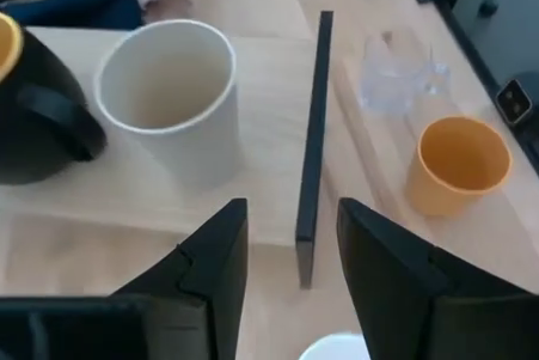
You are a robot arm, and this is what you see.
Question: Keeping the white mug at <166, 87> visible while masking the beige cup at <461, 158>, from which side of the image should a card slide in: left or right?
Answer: right

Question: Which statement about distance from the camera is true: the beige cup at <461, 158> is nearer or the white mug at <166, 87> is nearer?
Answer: the white mug is nearer

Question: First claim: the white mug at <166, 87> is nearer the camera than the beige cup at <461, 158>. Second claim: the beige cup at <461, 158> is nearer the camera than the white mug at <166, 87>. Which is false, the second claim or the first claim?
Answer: the second claim

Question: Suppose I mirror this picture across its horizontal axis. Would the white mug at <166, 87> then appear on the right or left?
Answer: left

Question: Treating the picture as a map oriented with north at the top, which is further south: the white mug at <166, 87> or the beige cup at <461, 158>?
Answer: the beige cup

